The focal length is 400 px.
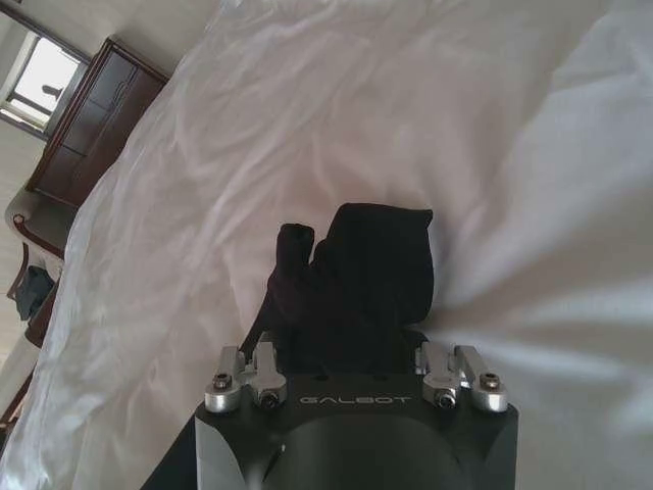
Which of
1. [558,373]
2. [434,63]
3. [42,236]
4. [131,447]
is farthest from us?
[42,236]

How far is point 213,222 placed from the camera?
459 mm

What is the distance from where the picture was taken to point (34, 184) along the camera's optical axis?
8.684ft

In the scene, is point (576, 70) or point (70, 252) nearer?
point (576, 70)

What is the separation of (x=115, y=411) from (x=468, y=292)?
418 mm

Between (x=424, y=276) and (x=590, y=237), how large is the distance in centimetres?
7.3

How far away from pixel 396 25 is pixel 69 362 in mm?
629

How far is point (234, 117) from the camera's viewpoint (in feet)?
1.803

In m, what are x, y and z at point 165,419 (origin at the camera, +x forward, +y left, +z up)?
(0.349, 0.137, -0.150)

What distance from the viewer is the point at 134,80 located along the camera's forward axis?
2.587 meters

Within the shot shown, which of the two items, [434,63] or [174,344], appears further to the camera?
[174,344]

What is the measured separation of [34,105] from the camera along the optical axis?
279.2cm

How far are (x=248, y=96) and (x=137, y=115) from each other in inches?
99.19

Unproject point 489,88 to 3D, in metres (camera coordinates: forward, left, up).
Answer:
(0.206, -0.087, 0.083)

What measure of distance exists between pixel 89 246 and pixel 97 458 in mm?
671

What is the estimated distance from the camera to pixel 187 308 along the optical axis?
419mm

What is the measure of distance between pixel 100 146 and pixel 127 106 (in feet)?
1.078

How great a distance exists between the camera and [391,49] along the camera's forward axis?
0.981 ft

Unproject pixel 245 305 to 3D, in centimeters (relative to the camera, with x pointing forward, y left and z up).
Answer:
(33.0, 6.3, -4.8)

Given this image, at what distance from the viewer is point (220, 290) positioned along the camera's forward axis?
1.242 feet

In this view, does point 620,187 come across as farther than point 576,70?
No

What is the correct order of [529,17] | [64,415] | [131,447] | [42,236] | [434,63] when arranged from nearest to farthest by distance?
[529,17] < [434,63] < [131,447] < [64,415] < [42,236]

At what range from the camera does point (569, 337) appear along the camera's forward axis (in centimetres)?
14.1
